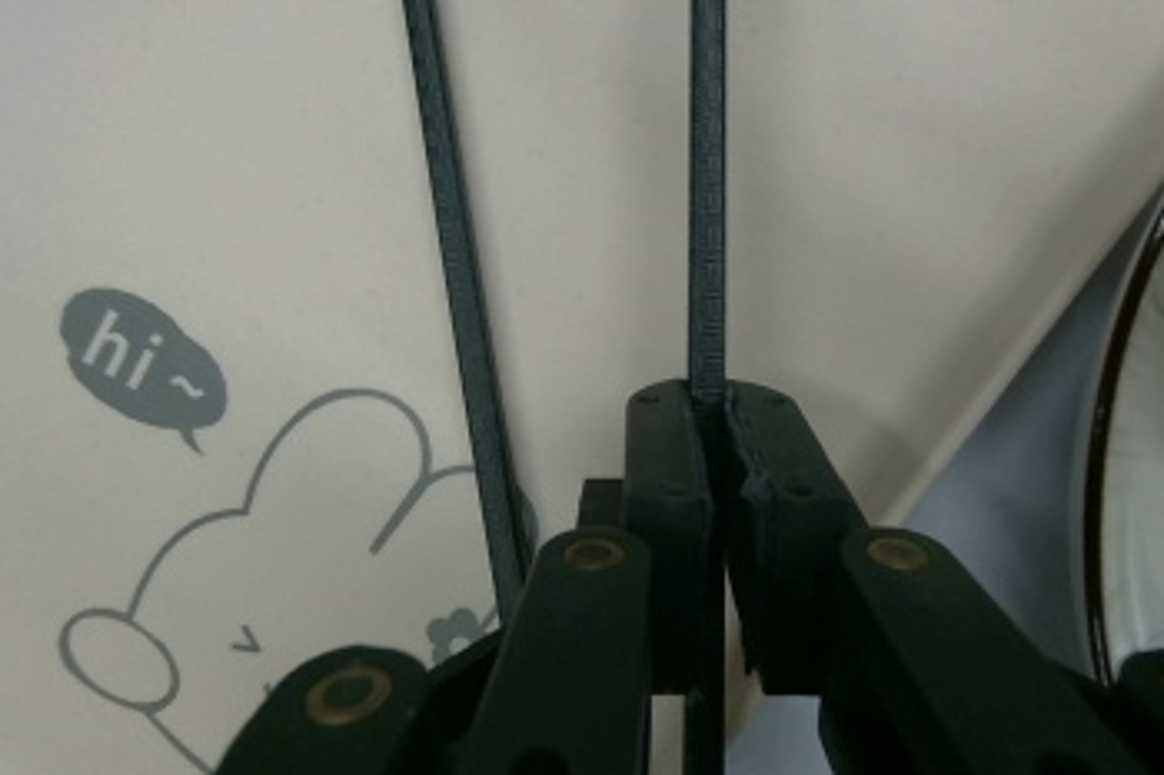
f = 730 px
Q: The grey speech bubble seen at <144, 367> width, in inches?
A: About 0.7 in
